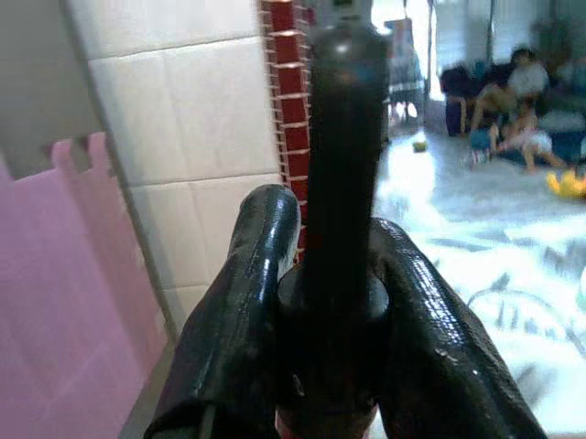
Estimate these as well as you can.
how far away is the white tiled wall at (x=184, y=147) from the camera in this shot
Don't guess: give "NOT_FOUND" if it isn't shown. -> 70.2 cm.
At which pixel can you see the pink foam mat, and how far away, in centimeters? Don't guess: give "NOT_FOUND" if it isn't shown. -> (x=64, y=303), 48.3 cm
